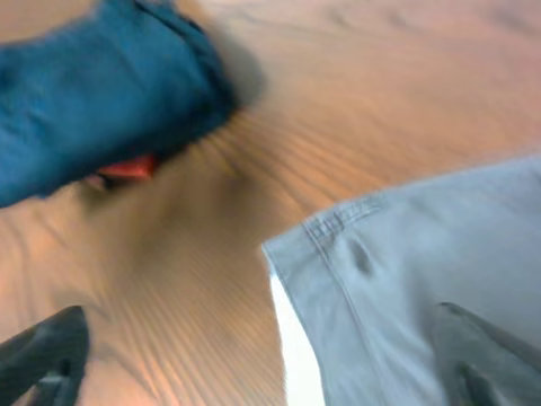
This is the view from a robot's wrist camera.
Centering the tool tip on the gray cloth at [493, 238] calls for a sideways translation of 140 mm right.
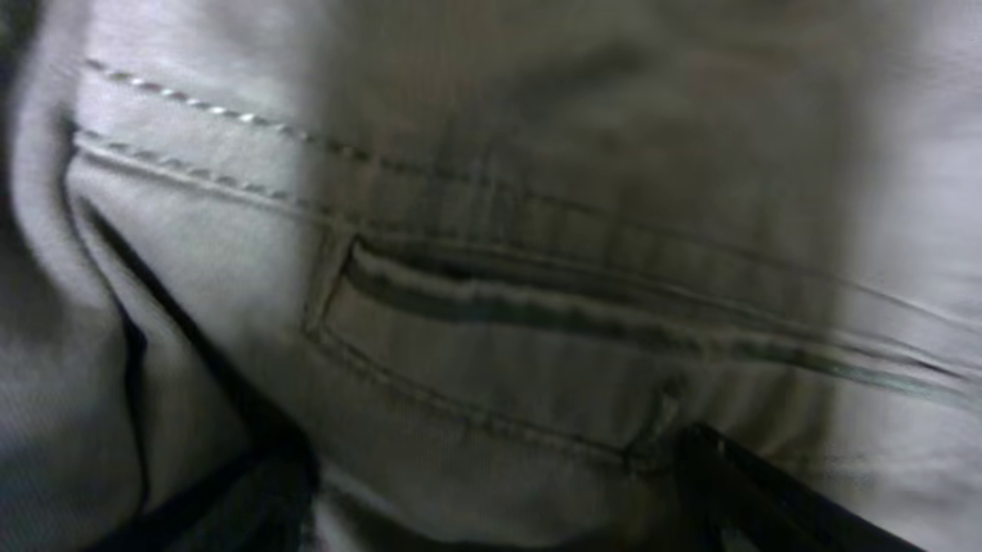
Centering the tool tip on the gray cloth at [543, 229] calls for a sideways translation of 10 mm right.
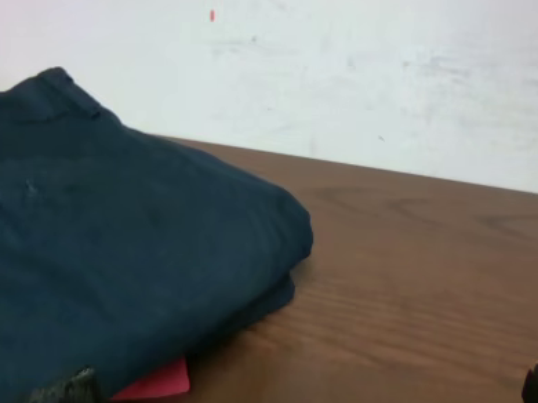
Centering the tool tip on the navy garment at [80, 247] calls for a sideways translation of 109 mm left.
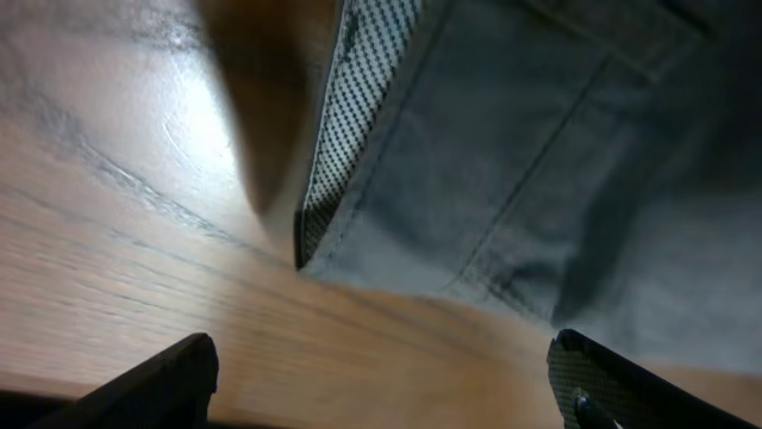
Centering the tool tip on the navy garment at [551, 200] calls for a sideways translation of 45 mm right.
